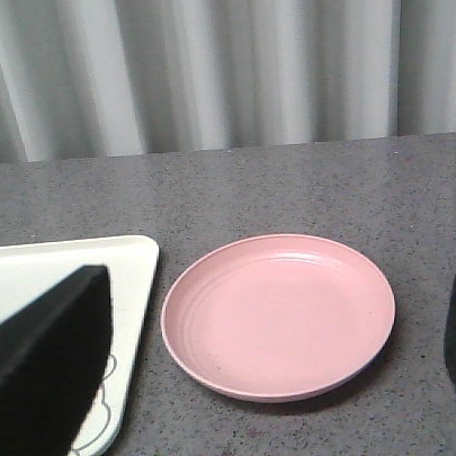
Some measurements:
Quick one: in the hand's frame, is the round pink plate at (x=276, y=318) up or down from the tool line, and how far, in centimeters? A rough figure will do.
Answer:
The gripper should go 22 centimeters down.
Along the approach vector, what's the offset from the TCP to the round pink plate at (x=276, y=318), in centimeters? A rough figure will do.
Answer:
Still 31 centimeters.
